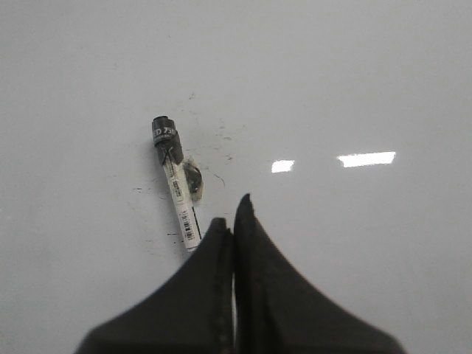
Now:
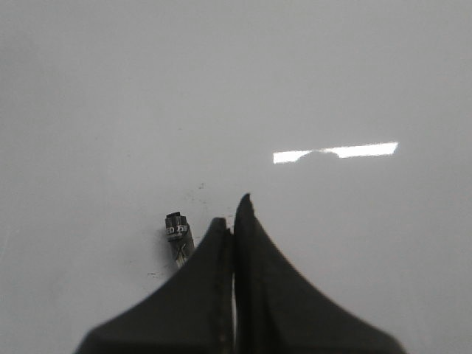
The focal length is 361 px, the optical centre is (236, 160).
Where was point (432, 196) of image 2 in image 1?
[439, 103]
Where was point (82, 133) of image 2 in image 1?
[65, 44]
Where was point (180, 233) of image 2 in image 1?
[167, 135]
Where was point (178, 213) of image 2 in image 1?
[165, 116]
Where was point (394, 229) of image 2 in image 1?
[399, 138]
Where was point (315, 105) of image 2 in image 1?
[312, 12]
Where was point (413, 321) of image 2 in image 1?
[422, 236]
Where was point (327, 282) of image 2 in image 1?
[327, 196]
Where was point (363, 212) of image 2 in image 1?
[365, 121]
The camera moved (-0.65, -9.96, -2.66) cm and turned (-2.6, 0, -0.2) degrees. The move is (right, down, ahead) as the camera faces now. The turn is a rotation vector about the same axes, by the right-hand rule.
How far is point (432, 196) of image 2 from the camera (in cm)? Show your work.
In image 1: (439, 103)
Lens distortion: small
Without the rotation = (439, 103) rotated by (2.6, 0, 0.2) degrees = (441, 87)
Parallax in y = 87 - 196 = -109 px
Pixels from centre = 87 - 160 = -73 px
Depth = (focal length * move down - pixels from centre * move ahead) / parallax = (361 * (-9.96) - (-73) * (-2.66)) / (-109) = (-3595.56 - 194.18) / (-109) = -3789.74 / (-109) = 34.8 cm
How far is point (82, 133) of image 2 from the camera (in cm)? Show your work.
In image 1: (65, 44)
Lens distortion: small
Without the rotation = (65, 44) rotated by (2.6, 0, 0.2) degrees = (63, 25)
Parallax in y = 25 - 133 = -108 px
Pixels from centre = 25 - 160 = -135 px
Depth = (focal length * move down - pixels from centre * move ahead) / parallax = (361 * (-9.96) - (-135) * (-2.66)) / (-108) = (-3595.56 - 359.1) / (-108) = -3954.66 / (-108) = 36.6 cm
